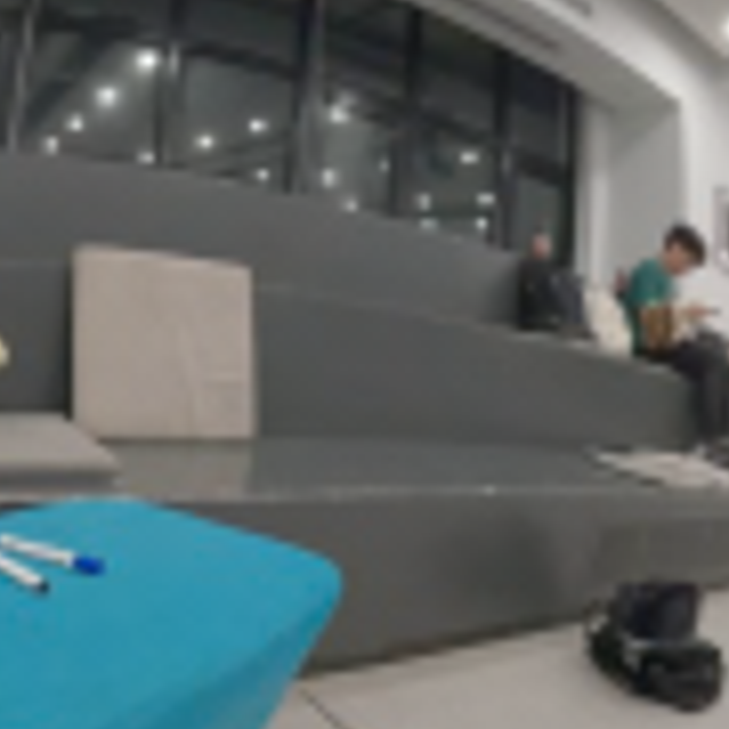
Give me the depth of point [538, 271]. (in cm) 337.4 centimeters
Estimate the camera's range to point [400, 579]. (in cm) 147.4 centimeters
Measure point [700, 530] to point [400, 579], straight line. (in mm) 1491 millimeters
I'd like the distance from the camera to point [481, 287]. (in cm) 330.4 centimeters
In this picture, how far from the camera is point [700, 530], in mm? 2370 millimeters
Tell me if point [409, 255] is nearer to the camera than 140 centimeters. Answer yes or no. no
